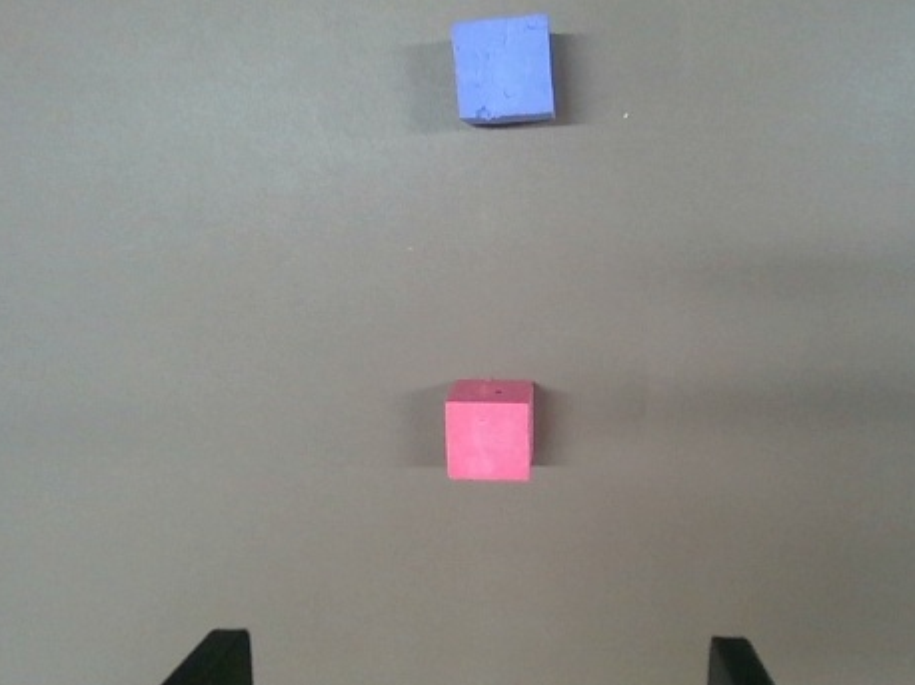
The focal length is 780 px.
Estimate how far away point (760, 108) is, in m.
0.543
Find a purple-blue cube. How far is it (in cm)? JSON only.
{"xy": [504, 50], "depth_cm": 48.5}
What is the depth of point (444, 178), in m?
0.565
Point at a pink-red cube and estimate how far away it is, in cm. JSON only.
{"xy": [486, 410], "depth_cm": 54.7}
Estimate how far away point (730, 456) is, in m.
0.611
